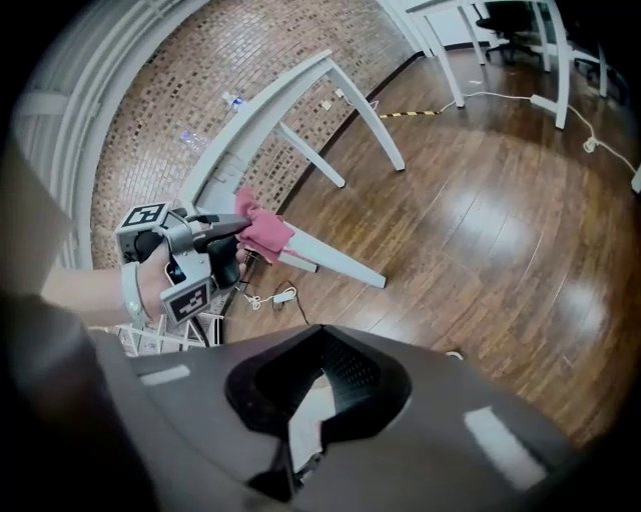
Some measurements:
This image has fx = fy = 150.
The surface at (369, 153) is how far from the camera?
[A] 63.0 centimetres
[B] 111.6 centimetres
[B]
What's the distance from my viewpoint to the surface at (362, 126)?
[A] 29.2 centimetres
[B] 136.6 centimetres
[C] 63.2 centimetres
[B]
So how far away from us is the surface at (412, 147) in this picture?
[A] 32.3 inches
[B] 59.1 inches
[A]
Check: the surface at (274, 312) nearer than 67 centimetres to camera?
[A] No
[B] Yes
[A]
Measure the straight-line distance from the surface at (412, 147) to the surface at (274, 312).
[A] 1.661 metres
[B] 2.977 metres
[A]
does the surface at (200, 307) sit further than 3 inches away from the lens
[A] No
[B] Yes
[B]
